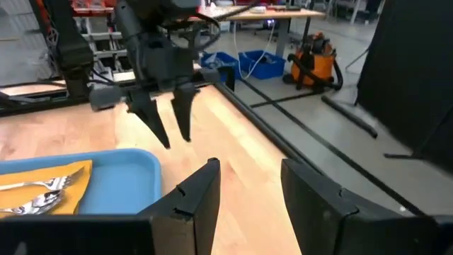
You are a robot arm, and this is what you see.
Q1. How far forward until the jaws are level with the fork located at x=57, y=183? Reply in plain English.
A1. Counting only the direction the gripper points, the fork located at x=57, y=183 is ahead of the jaw tips by 21.2 centimeters.

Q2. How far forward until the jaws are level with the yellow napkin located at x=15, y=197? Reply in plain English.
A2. Counting only the direction the gripper points, the yellow napkin located at x=15, y=197 is ahead of the jaw tips by 18.8 centimeters.

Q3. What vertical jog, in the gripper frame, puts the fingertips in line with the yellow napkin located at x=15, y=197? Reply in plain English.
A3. In the tool frame, the up-or-down offset from the tool line to the yellow napkin located at x=15, y=197 is 16.2 centimeters down.

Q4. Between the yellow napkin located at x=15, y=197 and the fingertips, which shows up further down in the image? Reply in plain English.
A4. In the image, the yellow napkin located at x=15, y=197 appears further down.

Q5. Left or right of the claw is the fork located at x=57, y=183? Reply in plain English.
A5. In this image, the fork located at x=57, y=183 sits on the gripper's left.

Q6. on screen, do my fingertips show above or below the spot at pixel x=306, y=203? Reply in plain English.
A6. In the camera image, the fingertips are above the spot at pixel x=306, y=203.

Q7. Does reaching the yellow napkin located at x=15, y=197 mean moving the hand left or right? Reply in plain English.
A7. Compared with the jaws, the yellow napkin located at x=15, y=197 is off to the left.

